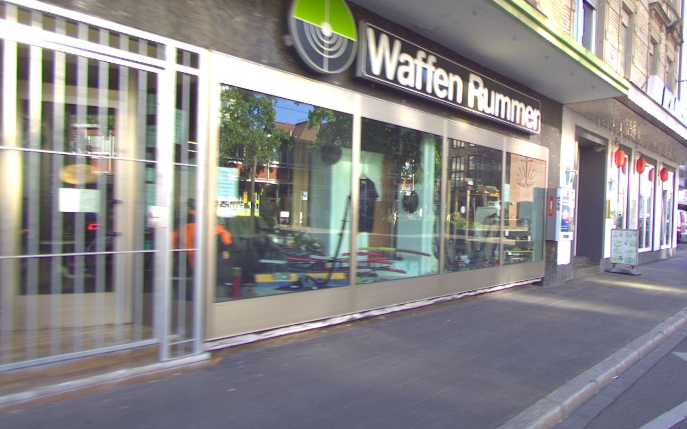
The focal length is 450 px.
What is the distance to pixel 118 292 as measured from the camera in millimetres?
4494

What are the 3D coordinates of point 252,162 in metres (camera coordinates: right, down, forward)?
(-1.78, -0.99, 9.10)

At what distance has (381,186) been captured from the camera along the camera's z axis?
22.5ft

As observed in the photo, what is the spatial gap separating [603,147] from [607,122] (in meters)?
0.63

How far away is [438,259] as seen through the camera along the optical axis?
7.77m

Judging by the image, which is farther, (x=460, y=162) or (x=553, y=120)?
(x=460, y=162)

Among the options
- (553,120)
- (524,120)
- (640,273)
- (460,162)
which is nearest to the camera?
(524,120)

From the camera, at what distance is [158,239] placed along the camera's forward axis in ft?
12.3

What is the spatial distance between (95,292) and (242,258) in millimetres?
1927

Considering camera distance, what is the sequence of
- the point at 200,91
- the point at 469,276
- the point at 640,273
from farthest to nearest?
the point at 640,273
the point at 469,276
the point at 200,91

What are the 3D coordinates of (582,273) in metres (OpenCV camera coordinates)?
(5.58, 1.32, 10.31)

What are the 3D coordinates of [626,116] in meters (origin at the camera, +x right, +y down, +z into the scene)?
(6.67, -2.21, 10.39)

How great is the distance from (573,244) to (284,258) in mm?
9245

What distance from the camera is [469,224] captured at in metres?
8.82

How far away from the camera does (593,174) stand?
11.6 m

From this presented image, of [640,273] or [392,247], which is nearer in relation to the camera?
[392,247]

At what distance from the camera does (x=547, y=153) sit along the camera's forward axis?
8641 mm

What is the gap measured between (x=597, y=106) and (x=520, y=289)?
4.55 metres

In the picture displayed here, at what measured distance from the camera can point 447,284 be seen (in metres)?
6.48

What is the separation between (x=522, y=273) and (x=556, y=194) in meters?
1.70

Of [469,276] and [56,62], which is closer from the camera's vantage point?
[56,62]

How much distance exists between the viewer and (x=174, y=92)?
3.79m

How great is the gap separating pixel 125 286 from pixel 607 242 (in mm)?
11320
